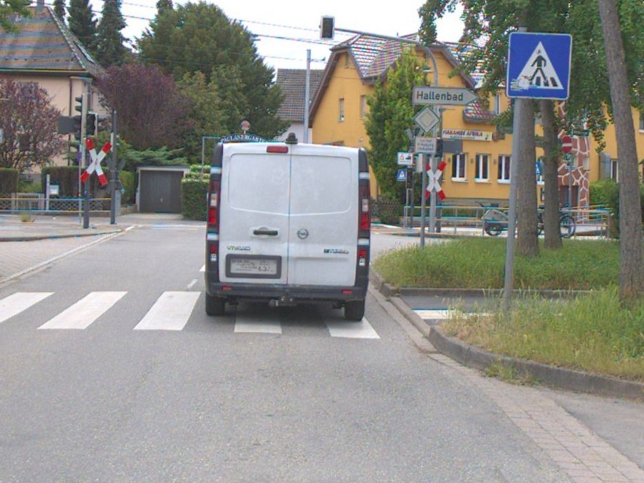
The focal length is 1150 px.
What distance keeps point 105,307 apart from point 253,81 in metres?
63.3

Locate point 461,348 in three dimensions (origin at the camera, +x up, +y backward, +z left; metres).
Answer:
(-0.92, -10.50, -1.27)

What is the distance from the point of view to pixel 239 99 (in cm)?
7394

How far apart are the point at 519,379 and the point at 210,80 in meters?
65.0

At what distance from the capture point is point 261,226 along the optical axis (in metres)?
12.3

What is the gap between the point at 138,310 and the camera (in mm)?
13558

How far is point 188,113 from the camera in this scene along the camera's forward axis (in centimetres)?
6961

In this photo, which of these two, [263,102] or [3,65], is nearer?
[3,65]

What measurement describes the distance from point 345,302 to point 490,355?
3.18m

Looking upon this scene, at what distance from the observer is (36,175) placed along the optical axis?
6615 cm

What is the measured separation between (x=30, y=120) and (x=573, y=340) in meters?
51.9

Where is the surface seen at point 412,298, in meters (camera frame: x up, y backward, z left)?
(-0.73, -15.70, -1.23)

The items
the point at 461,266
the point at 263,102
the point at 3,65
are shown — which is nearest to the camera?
the point at 461,266

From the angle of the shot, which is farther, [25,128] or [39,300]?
[25,128]

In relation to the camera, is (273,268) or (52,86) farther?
(52,86)

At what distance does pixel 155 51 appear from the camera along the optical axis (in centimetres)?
7698

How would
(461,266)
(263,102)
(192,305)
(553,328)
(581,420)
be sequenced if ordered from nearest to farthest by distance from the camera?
(581,420)
(553,328)
(192,305)
(461,266)
(263,102)

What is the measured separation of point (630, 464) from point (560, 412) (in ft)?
4.67

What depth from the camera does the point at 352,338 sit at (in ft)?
38.5

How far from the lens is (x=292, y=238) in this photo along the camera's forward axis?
12353mm

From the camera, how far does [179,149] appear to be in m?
62.6

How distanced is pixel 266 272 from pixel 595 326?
3.93 meters

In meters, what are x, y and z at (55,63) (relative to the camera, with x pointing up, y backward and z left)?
(9.77, -65.94, 15.37)
